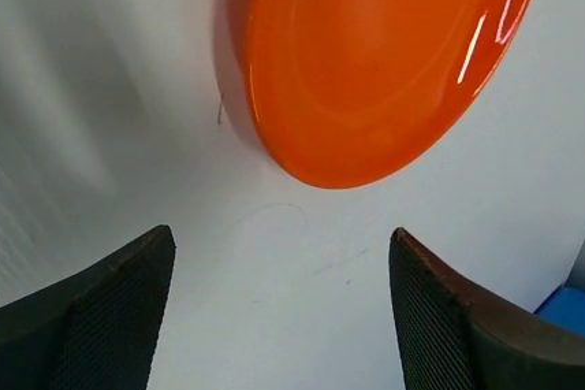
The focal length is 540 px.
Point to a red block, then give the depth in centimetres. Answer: I can't find the red block in this picture.
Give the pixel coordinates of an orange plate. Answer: (x=395, y=6)
